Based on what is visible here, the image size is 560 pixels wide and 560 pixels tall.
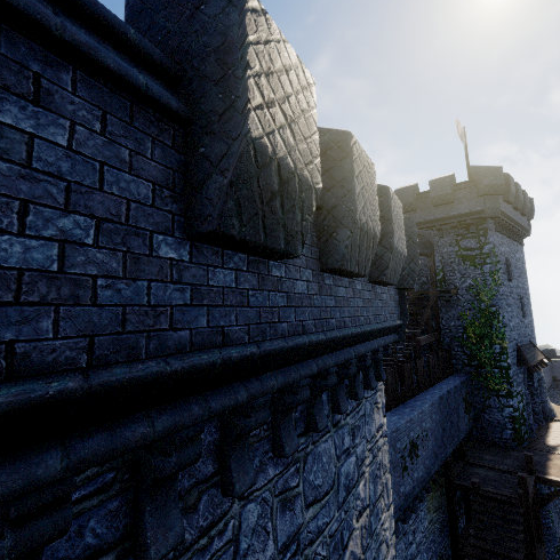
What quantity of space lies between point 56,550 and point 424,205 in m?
27.6

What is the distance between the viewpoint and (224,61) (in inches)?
94.8

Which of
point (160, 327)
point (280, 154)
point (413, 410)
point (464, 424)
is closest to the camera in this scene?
point (160, 327)

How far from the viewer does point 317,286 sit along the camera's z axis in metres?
4.61

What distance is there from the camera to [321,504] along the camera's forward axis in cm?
545

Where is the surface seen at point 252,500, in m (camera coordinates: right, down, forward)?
(-0.30, 2.23, 3.87)

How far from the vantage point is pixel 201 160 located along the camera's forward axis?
8.00ft

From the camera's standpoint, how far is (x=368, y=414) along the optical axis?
8.02m

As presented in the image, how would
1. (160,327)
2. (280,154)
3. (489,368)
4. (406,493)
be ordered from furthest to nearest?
(489,368), (406,493), (280,154), (160,327)

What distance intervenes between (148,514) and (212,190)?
2.22 meters

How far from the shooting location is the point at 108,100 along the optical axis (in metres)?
1.96

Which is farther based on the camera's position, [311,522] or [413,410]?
[413,410]

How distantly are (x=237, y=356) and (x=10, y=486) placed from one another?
5.13ft

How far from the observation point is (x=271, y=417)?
14.2ft

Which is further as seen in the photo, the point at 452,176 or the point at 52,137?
the point at 452,176

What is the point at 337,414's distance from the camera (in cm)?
633

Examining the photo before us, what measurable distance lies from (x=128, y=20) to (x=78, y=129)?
1.86m

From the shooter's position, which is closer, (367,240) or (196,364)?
(196,364)

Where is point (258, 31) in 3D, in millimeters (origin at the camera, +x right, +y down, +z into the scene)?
(-156, -1808, 2545)

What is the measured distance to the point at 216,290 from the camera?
9.03 ft

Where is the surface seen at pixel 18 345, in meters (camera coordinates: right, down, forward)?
(-1.10, 0.27, 1.50)

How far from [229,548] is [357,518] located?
4155 millimetres

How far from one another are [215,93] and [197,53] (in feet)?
1.34
